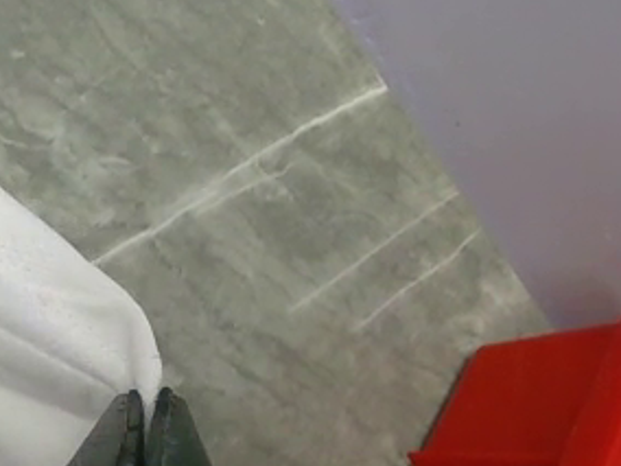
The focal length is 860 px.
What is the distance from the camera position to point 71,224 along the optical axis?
0.683 ft

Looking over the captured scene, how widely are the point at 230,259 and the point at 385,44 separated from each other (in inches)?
3.83

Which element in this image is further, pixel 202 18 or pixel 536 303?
pixel 536 303

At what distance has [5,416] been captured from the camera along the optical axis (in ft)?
0.559

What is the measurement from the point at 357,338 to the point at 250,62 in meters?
0.089

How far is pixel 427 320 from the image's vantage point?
0.957 ft

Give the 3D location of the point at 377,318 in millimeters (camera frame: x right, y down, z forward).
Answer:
(20, 27, 276)

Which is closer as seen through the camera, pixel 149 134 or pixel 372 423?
pixel 149 134

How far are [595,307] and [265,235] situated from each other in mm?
141

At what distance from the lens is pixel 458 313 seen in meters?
0.303

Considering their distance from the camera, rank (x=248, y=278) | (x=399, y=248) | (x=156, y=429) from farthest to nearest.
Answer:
(x=399, y=248)
(x=248, y=278)
(x=156, y=429)

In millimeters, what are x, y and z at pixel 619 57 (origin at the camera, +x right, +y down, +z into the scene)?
(85, -48, 261)

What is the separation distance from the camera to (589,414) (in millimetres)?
220

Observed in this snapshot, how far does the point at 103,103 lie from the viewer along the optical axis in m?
0.221

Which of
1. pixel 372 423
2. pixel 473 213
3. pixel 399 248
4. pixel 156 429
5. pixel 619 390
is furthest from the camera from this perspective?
pixel 473 213

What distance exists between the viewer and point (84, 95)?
8.57 inches

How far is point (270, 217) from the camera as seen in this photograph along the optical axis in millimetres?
253

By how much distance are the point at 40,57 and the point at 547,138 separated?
6.37 inches

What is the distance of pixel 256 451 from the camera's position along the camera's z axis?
0.770 ft

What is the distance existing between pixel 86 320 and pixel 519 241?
0.199m

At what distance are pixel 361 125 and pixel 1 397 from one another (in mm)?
157

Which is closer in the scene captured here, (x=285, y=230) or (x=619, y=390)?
(x=619, y=390)

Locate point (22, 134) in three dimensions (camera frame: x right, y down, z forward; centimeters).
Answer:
(-7.0, -2.4, 20.4)
